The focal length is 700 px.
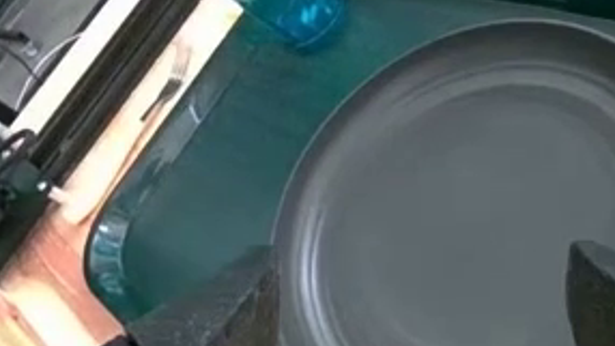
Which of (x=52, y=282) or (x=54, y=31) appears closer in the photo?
(x=52, y=282)

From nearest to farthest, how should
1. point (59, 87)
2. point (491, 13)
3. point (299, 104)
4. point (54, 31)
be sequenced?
1. point (491, 13)
2. point (299, 104)
3. point (59, 87)
4. point (54, 31)

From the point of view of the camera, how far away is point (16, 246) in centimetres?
68.3

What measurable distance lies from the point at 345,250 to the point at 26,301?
346 millimetres

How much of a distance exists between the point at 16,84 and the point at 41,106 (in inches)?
101.87

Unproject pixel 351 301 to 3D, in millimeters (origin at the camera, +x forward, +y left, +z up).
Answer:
(421, -28, -77)

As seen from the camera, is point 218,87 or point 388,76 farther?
point 218,87

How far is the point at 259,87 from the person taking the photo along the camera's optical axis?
604 millimetres

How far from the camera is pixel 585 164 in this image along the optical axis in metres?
0.38

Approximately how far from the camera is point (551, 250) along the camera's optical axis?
364 mm

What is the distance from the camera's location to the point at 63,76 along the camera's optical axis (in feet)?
2.67

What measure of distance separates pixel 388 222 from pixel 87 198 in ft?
1.14

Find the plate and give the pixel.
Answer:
[493, 228]

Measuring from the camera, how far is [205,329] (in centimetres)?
7.5

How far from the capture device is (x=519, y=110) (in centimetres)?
41.6

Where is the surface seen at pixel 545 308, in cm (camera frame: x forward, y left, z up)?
(35.0, -12.2, -7.0)

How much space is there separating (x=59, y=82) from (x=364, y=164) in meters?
0.48

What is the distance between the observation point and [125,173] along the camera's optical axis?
65.5 centimetres
